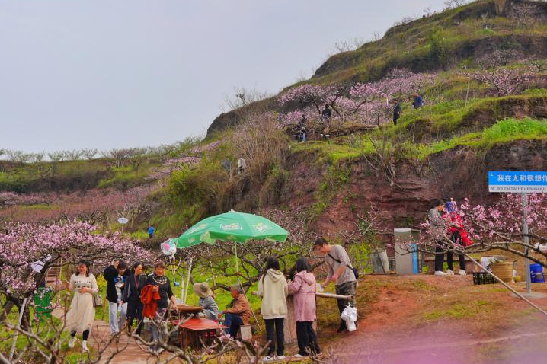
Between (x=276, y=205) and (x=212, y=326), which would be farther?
(x=276, y=205)

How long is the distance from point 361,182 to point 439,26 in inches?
1431

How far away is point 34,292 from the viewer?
9510 mm

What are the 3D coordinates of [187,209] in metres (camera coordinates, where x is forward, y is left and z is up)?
(28.15, 4.46, -1.39)

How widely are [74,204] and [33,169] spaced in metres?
20.0

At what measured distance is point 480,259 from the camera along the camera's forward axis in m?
11.7

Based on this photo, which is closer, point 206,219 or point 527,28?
point 206,219

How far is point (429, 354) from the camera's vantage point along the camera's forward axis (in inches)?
277

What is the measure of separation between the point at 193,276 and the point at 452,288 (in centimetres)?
1024

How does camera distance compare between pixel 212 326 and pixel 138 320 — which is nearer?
pixel 212 326

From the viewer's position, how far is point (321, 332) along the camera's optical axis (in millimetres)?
9257

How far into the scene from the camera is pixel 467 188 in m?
18.0

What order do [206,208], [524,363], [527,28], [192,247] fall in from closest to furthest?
[524,363]
[192,247]
[206,208]
[527,28]

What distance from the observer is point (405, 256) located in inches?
473

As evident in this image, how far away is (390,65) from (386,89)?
34.4ft

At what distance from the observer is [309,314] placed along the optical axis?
24.8ft

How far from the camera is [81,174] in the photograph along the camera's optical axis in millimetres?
56412

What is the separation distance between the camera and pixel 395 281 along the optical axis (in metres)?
10.7

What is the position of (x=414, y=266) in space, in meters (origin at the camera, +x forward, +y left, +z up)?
(12.20, -3.09, -1.84)

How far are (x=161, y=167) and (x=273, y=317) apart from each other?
1431 inches

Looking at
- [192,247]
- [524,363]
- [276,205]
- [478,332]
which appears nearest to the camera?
[524,363]

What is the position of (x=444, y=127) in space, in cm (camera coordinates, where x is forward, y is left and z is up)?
(2296, -707, 226)

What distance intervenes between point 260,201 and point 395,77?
2352cm
